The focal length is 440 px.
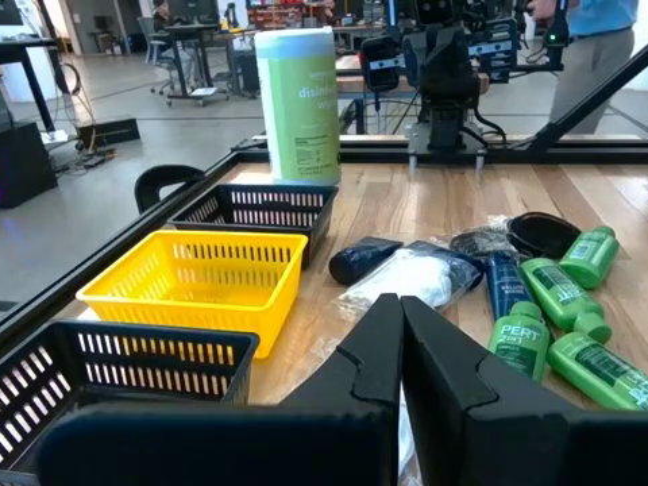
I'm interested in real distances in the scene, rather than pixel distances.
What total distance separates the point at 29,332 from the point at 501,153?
655 mm

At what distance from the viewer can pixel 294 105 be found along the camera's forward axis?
593 mm

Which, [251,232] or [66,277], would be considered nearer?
[251,232]

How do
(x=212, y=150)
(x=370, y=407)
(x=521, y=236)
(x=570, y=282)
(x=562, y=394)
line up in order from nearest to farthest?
(x=370, y=407) → (x=562, y=394) → (x=570, y=282) → (x=521, y=236) → (x=212, y=150)

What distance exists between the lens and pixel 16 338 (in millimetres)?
386

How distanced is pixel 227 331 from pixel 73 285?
0.242 meters

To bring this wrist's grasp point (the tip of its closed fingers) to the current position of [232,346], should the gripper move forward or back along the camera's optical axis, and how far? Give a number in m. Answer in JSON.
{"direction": "forward", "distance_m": 0.179}

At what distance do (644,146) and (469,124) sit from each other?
11.11 inches

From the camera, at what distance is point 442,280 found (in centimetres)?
36.9

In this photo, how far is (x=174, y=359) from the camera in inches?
11.93

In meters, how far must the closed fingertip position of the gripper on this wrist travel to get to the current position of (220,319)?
0.226

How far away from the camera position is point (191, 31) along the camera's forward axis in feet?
17.478

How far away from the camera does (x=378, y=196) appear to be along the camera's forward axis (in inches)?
24.01

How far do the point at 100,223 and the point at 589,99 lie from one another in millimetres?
2782

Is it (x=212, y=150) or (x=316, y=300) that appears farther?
(x=212, y=150)

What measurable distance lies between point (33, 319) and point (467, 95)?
610 millimetres

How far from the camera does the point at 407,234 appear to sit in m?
0.502

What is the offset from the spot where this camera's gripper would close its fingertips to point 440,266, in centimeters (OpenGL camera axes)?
(8.5, -0.1, -27.4)

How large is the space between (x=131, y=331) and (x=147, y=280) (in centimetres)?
11.1

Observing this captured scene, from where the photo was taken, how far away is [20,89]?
13.579 ft

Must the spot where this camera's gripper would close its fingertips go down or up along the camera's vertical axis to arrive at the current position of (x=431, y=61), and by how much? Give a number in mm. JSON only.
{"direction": "up", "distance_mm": 227}

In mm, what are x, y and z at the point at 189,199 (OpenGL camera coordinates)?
(-191, 63, -643)

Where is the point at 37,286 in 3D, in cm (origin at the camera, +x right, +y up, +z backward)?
(-135.5, -20.9, -216.6)

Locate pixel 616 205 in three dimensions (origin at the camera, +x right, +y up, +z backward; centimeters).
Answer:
(37.0, 4.7, -52.4)

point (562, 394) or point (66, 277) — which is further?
point (66, 277)

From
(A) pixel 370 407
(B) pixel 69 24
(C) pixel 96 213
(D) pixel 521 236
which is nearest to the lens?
(A) pixel 370 407

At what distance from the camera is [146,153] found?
13.245ft
